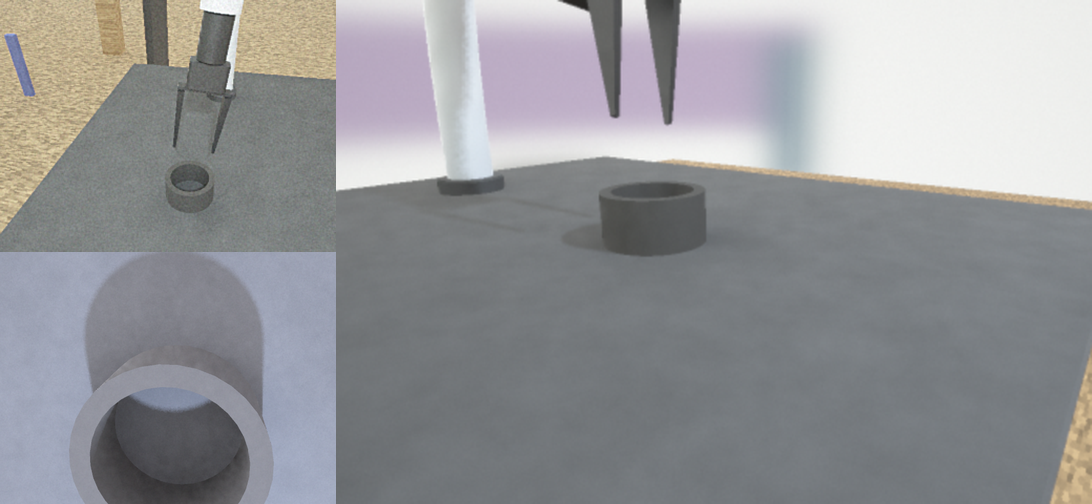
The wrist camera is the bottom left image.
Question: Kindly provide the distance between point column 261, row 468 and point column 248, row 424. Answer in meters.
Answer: 0.022 meters.

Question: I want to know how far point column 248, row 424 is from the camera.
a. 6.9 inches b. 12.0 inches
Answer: a

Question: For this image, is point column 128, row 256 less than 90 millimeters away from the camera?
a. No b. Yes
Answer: a

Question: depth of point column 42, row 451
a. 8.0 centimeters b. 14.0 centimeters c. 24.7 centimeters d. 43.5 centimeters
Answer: c

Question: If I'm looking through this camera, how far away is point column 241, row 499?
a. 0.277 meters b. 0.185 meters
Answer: b

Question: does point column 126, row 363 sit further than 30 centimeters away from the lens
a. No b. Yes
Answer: a

